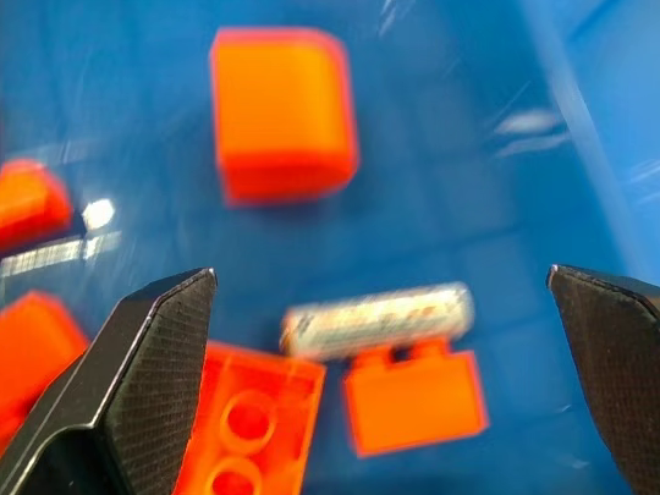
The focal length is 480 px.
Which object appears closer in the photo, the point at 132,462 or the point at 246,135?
the point at 132,462

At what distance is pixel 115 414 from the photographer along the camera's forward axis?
0.058m

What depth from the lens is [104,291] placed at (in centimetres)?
13.1

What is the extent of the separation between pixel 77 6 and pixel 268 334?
121mm

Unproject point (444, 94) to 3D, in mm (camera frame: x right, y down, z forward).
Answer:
(38, -51, 161)

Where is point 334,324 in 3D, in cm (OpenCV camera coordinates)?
(0.1, 2.0, 12.8)

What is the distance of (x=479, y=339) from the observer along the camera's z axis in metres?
0.145

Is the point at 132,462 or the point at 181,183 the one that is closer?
the point at 132,462

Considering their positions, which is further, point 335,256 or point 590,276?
point 335,256

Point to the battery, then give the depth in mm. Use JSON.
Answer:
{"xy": [378, 319], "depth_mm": 129}

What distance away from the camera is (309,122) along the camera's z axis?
0.403ft

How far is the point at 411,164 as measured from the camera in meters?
0.155

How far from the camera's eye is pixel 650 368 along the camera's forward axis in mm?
72

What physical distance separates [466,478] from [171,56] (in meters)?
0.154

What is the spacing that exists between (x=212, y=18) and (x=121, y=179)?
2.43 inches

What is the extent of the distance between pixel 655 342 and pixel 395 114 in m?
0.107

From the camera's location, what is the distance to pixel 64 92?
145mm

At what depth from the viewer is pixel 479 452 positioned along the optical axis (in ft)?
0.445
